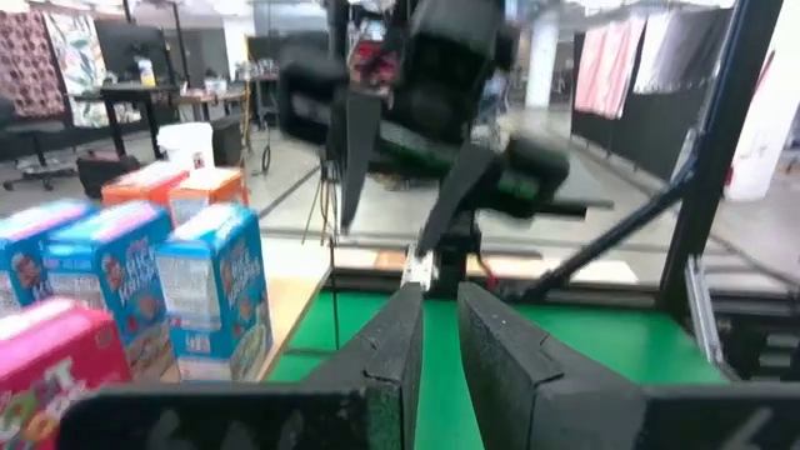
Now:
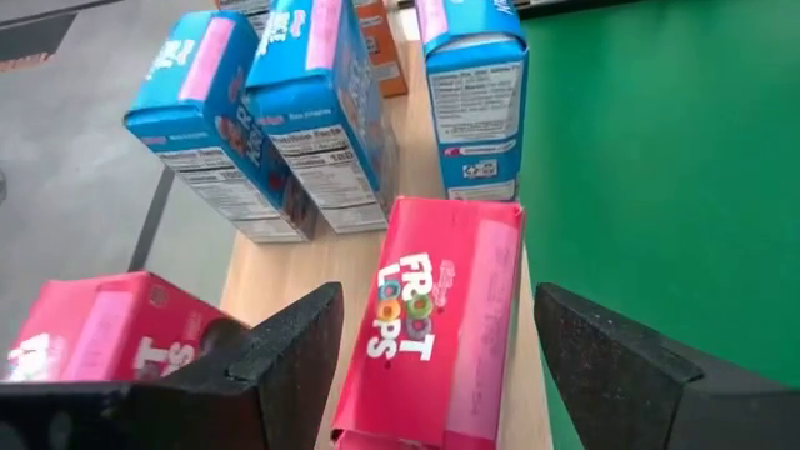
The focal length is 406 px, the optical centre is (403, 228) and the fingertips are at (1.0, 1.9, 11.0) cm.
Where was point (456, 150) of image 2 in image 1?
[178, 322]
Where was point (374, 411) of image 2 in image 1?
out of view
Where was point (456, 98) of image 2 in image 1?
[173, 276]
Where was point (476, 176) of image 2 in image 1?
[197, 351]
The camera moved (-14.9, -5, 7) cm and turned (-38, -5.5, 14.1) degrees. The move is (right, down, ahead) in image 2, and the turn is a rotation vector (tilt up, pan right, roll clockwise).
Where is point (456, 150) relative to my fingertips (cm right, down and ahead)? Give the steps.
Match in image 1: (178, 322)
Lens distortion: small
With the camera's turn undone = (178, 322) rotated by (38, 5.5, -14.1) degrees = (216, 94)
Shift in x = 216 − 456 = -240 px
Pixels from centre = 216 − 403 = -187 px
Depth = (focal length × move right − pixels from centre × move ahead) ÷ shift = (406 × (-14.9) − (-187) × 7) ÷ (-240) = (-6049.4 − (-1309)) ÷ (-240) = -4740.4 ÷ (-240) = 19.8 cm
Right of the camera = (x − centre x) × depth ÷ focal length = (456 − 403) × 19.8 ÷ 406 = 2.6 cm
Down from the camera = (y − centre y) × depth ÷ focal length = (150 − 228) × 19.8 ÷ 406 = -3.8 cm
From the fingertips = (right, down, depth) − fingertips = (2.6, -3.8, 19.8) − (1.0, 1.9, 11.0) = (1.6, -5.7, 8.8) cm
Between the fingers? no
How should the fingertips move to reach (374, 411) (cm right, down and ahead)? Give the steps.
Match in image 1: out of view, so can't triangulate
Depth ≈ 9.3 cm
Right of the camera = (x − centre x) × depth ÷ focal length = (374 − 403) × 9.3 ÷ 406 = -0.7 cm
Down from the camera = (y − centre y) × depth ÷ focal length = (411 − 228) × 9.3 ÷ 406 = 4.2 cm
From the fingertips = (right, down, depth) − fingertips = (-0.7, 4.2, 9.3) − (1.0, 1.9, 11.0) = (-1.7, 2.3, -1.7) cm
Between the fingers? maybe
